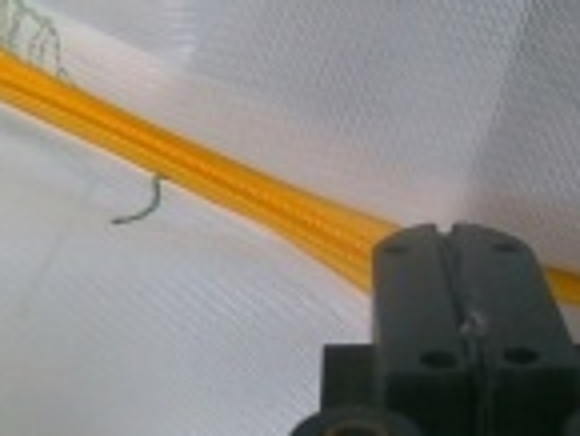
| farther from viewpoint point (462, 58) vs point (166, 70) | point (166, 70) |
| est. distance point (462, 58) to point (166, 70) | 5cm |
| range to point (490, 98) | 13cm |
